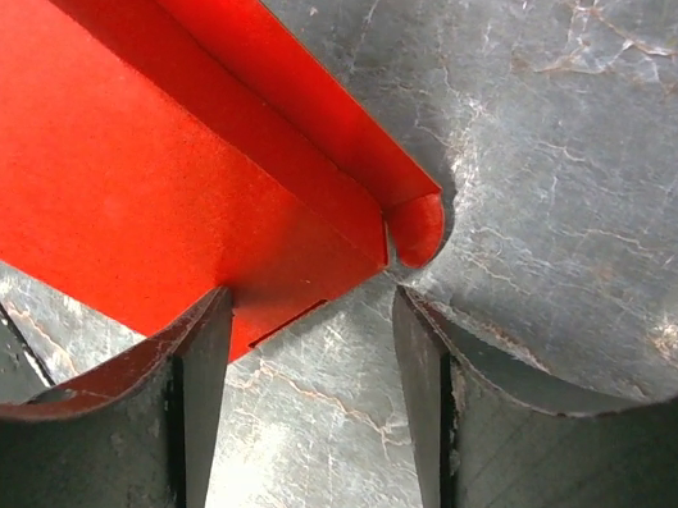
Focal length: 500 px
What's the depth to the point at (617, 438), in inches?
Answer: The z-distance from the camera to the point at (617, 438) is 1.8 in.
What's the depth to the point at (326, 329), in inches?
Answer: The z-distance from the camera to the point at (326, 329) is 6.9 in.
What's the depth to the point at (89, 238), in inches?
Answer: The z-distance from the camera to the point at (89, 238) is 5.1 in.
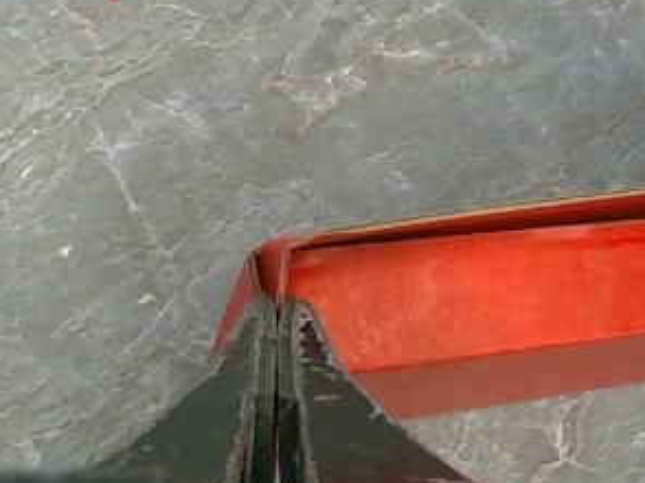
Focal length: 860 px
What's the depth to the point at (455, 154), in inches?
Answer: The z-distance from the camera to the point at (455, 154) is 10.8 in.
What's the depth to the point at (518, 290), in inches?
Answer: The z-distance from the camera to the point at (518, 290) is 6.4 in.
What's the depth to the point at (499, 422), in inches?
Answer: The z-distance from the camera to the point at (499, 422) is 9.4 in.
